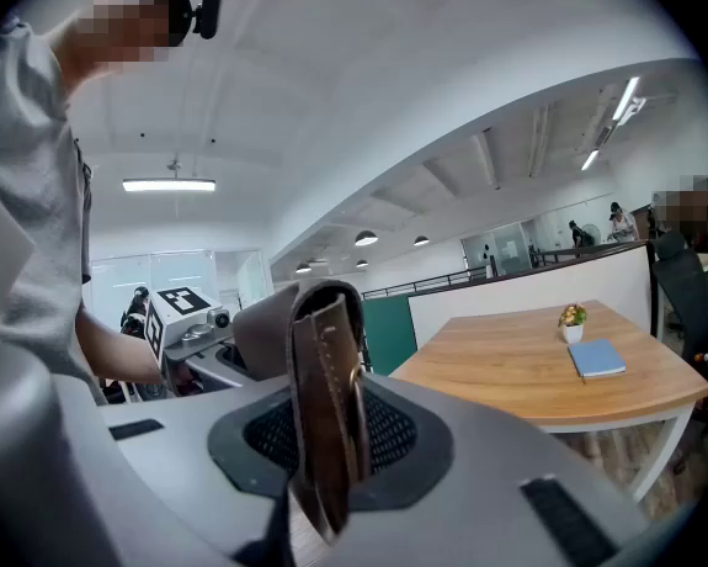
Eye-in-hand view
### Camera distance of the spot at pixel column 361, row 115? No need to be exact. Reply in plain English.
It's about 1.7 m away.

### Is the spot at pixel column 475, row 293 or is the spot at pixel column 493, row 216 the farther one from the camera? Reply in plain English.
It would be the spot at pixel column 493, row 216.

### Which sits in front relative to the camera, the spot at pixel column 395, row 343 or the spot at pixel column 313, row 212? Reply in plain English.
Looks like the spot at pixel column 395, row 343.

